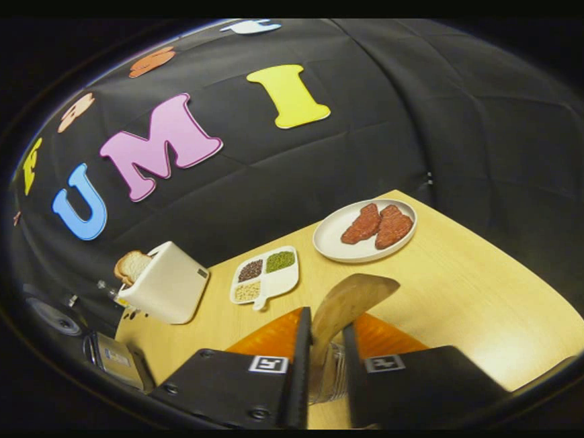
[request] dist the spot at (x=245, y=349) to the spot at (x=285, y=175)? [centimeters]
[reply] 52.3
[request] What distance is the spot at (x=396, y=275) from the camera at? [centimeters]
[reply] 23.7
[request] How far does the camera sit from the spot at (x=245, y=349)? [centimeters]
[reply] 8.0
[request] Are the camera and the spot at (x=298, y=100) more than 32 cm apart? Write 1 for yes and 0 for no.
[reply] 1
